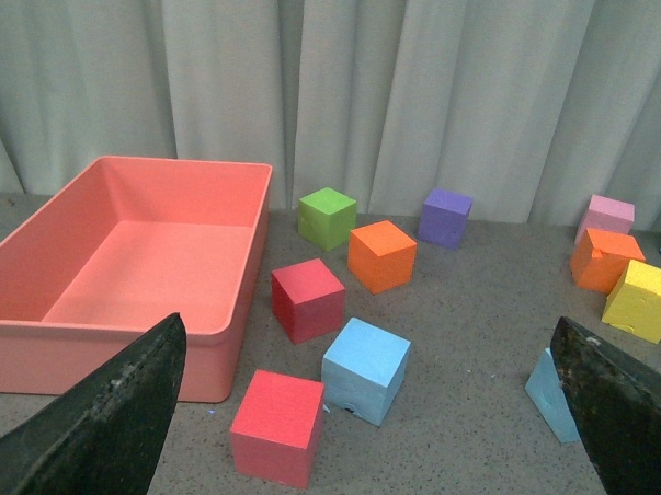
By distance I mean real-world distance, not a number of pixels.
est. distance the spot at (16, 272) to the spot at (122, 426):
0.458 m
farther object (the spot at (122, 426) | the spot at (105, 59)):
the spot at (105, 59)
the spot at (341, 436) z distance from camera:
0.384 m
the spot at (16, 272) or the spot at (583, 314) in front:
the spot at (16, 272)
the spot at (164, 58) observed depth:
0.622 m
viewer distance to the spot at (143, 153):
0.684 m
